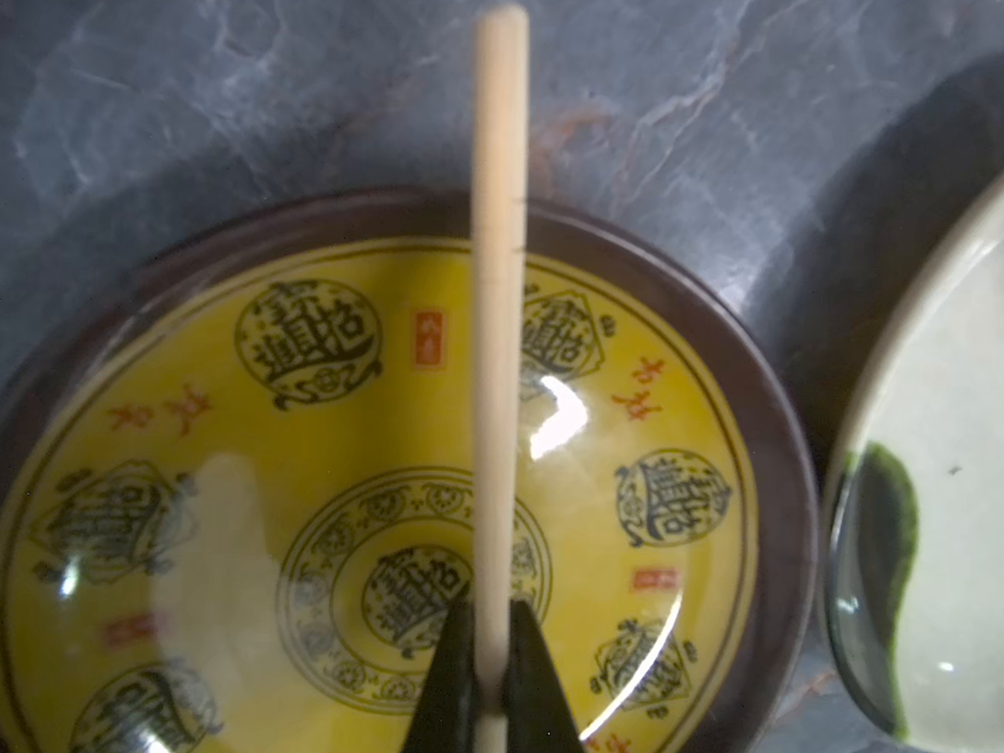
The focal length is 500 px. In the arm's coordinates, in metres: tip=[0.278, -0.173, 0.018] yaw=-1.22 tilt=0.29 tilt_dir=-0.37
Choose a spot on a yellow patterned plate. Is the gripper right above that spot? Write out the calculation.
Yellow patterned plate: at (241, 506)
Where the gripper would land: (481, 591)
Error right in the image ≈ -0.042 m
Error up in the image ≈ 0.024 m
Image right, in the arm's axes = (cos(yaw), sin(yaw)) = (cos(-1.22), sin(-1.22)) = (0.344, -0.939)
Image up, in the arm's axes = (-sin(yaw), cos(yaw)) = (0.939, 0.344)
Move = error right × image right + error up × image up = -0.042 × (0.344, -0.939) + 0.024 × (0.939, 0.344) = (0.008, 0.048) m
Target = tip + move = (0.278, -0.173) + (0.008, 0.048) = (0.286, -0.125) m
Distance to move = √(0.008² + 0.048²) = 0.049 m
Lined up (within 0.02 m)? 0.049 ≥ 0.02, so no
